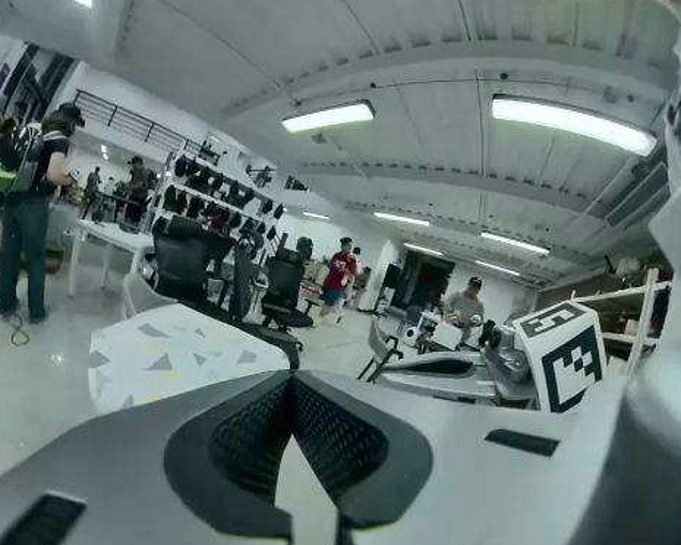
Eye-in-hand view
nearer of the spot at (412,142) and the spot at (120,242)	the spot at (120,242)
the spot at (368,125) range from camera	2.5 metres
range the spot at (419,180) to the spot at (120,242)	3.7 metres
